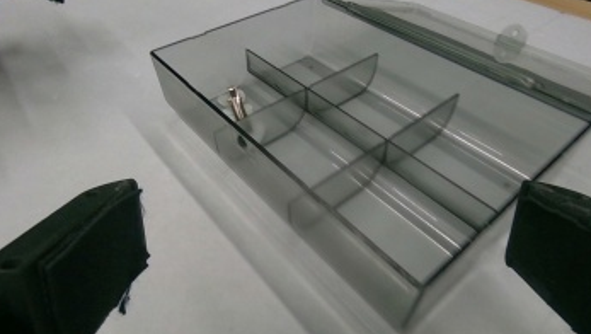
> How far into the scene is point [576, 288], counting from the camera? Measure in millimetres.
I'd say 69 millimetres.
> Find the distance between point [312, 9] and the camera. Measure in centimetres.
25.8 centimetres.
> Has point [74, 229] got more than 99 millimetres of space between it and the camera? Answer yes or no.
no
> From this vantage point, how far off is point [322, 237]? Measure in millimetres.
Maybe 141 millimetres.
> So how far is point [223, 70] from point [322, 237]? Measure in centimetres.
14.4 centimetres or so.
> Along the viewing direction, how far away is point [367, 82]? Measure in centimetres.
About 24.6 centimetres.
